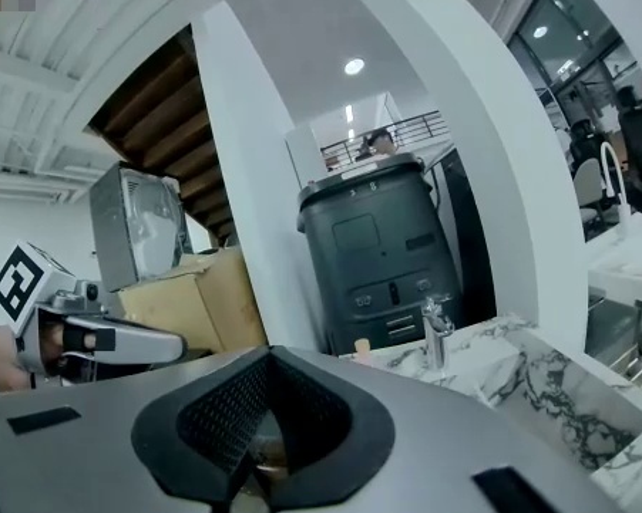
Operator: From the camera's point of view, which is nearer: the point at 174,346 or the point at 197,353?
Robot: point at 174,346
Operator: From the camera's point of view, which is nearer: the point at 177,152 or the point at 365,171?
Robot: point at 365,171
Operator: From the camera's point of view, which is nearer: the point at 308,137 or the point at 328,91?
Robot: point at 308,137
